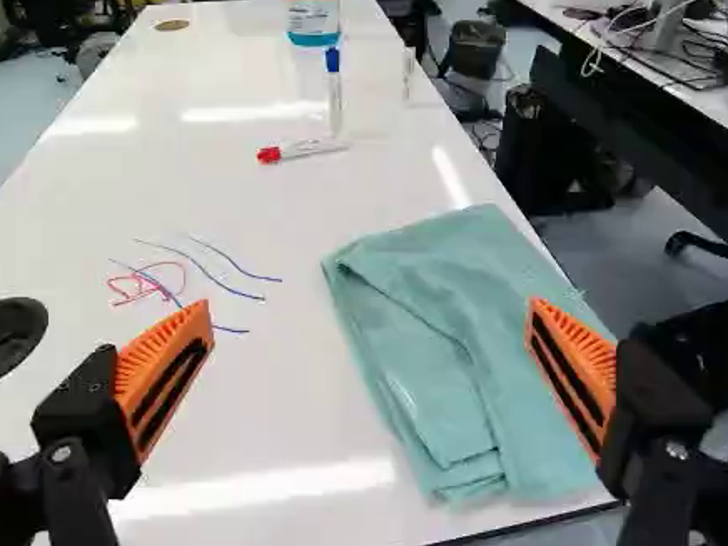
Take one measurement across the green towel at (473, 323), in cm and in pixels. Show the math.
Real size ≈ 23.9 cm
Edge pixels: (428, 219), (551, 499)
Size in the image = √((551 − 428)² + (499 − 219)²) = 306 px
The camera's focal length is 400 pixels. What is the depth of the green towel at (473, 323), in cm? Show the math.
Depth = focal length × real size / size in the image = 400 × 23.9 / 306 = 31.2 cm
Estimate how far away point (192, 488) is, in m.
0.25
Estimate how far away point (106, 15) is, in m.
3.05
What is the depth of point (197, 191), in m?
0.47
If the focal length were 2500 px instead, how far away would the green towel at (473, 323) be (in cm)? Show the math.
Depth = focal length × real size / size in the image = 2500 × 23.9 / 306 = 195.3 cm
